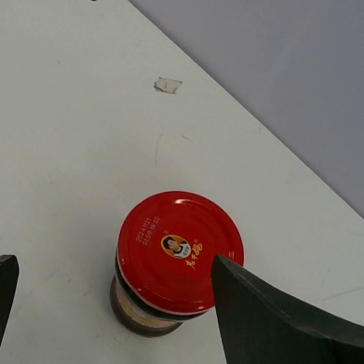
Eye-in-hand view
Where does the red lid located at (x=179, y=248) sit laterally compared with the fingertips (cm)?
right 3.2 centimetres
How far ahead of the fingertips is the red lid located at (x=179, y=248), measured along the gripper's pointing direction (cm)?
2.6 centimetres
